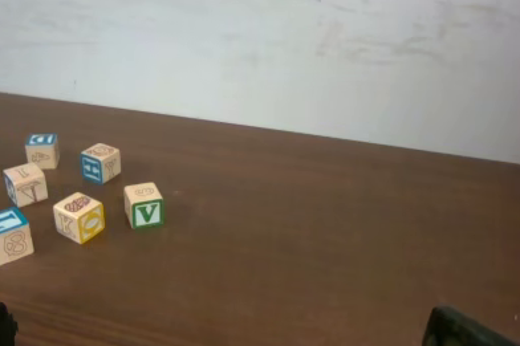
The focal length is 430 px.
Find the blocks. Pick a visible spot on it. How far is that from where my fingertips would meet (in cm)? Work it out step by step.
Where the fingertips would meet: pixel (215, 326), depth ~ 9.5 cm
Blocks: pixel (24, 183), depth ~ 41.3 cm
Ahead = object depth - fingertip depth = 41.3 - 9.5 = 31.8 cm
Right of the fingertips ~ -18.4 cm
Down from the fingertips ~ -2.0 cm
Straight-line distance = sqrt(ahead**2 + right**2 + down**2) = sqrt(31.8**2 + (-18.4)**2 + (-2.0)**2) = 36.8 cm
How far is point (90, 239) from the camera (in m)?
0.38
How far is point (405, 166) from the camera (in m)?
0.55
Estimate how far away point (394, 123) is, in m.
0.59
